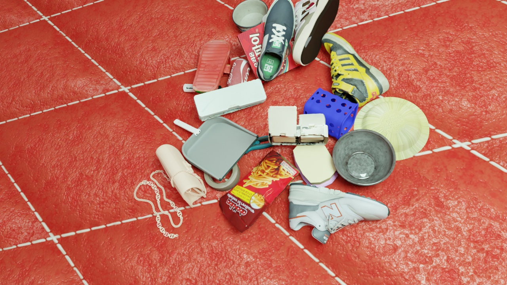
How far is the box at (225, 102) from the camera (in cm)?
101.9
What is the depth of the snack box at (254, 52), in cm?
105.6
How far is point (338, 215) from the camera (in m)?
0.807
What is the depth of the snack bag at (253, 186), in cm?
92.2
